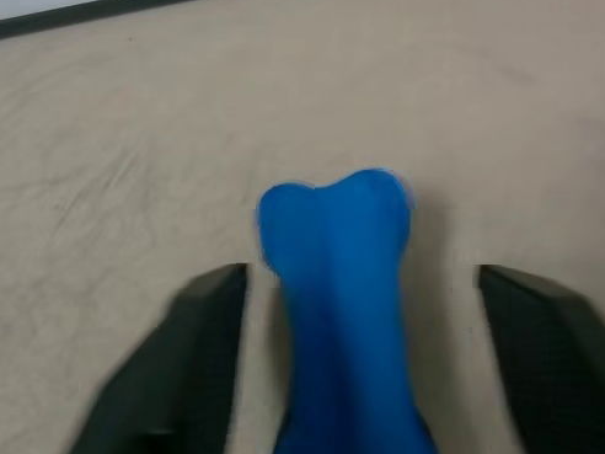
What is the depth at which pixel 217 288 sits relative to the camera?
0.284 feet

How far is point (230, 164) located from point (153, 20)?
0.201 ft

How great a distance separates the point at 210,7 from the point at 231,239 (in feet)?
0.275

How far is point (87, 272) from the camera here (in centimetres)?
12.7

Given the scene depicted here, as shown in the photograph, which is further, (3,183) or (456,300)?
(3,183)

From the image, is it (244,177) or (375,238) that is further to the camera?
(244,177)

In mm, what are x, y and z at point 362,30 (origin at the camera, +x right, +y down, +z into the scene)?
(20, -65, 159)

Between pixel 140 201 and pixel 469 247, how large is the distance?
90 millimetres

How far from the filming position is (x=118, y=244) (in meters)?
0.130

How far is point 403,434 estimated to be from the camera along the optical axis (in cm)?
8.8

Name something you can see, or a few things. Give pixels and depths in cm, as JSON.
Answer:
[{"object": "eraser", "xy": [344, 326], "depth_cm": 9.8}]

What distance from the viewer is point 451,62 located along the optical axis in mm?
153

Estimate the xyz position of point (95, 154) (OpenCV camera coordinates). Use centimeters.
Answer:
(-6.1, -2.1, 14.2)

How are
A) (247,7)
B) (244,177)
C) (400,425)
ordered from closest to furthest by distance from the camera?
(400,425) → (244,177) → (247,7)

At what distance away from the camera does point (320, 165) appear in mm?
139

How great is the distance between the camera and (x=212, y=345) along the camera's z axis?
7.7 cm

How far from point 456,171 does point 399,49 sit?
48 mm

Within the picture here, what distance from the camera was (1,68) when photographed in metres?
0.154
